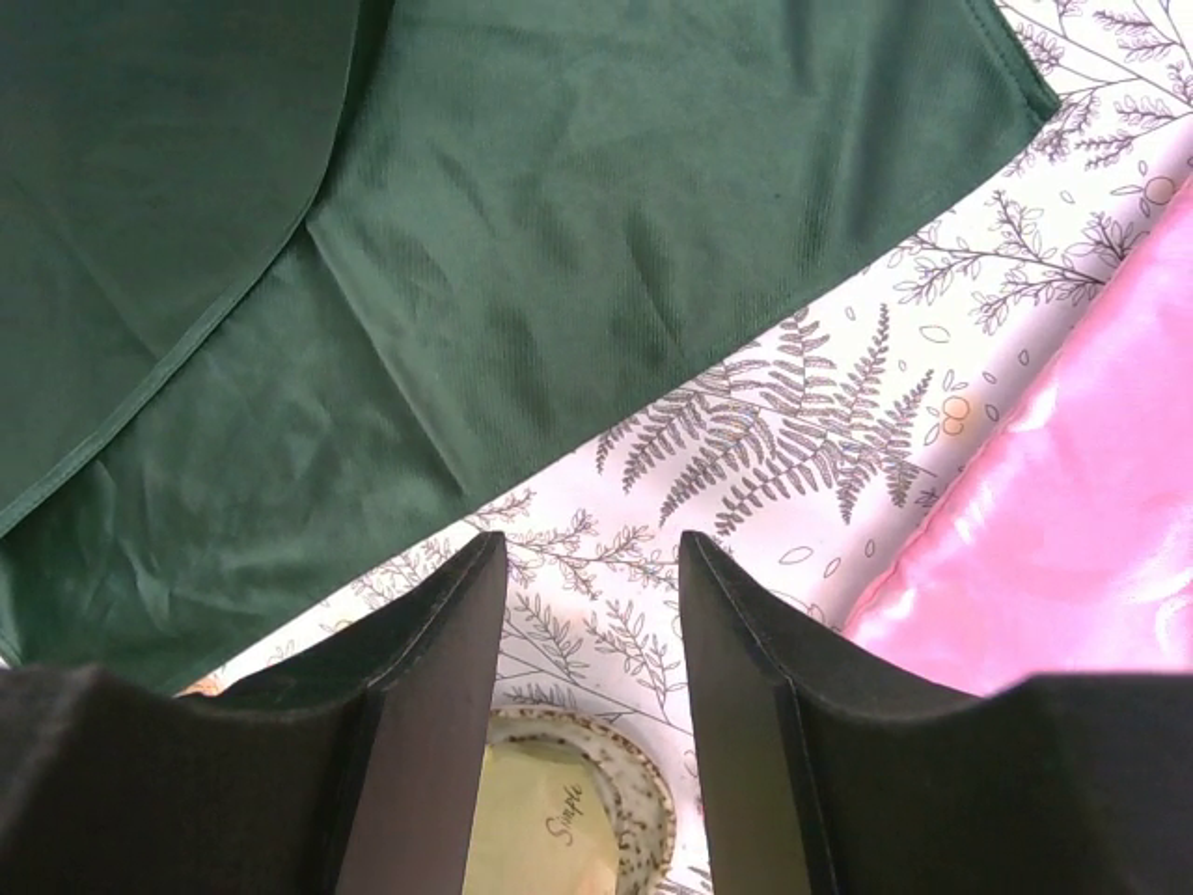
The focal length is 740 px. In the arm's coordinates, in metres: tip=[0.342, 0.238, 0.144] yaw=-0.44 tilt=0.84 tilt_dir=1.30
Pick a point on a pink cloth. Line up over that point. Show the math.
Pink cloth: pixel (1050, 564)
Going straight down, the gripper lands at: (658, 492)
Offset right in the picture ≈ 0.131 m
Offset up in the picture ≈ -0.019 m
Picture right, in the arm's axes = (cos(yaw), sin(yaw)) = (cos(-0.44), sin(-0.44)) = (0.905, -0.426)
Picture up, in the arm's axes = (-sin(yaw), cos(yaw)) = (0.426, 0.905)
Move = offset right × picture right + offset up × picture up = 0.131 × (0.905, -0.426) + (-0.019) × (0.426, 0.905) = (0.110, -0.073) m
New position = tip + move = (0.342, 0.238) + (0.110, -0.073) = (0.452, 0.165) m
Length of the move = √(0.110² + (-0.073)²) = 0.132 m
Lined up before the move (within 0.02 m)? 0.132 ≥ 0.02, so no
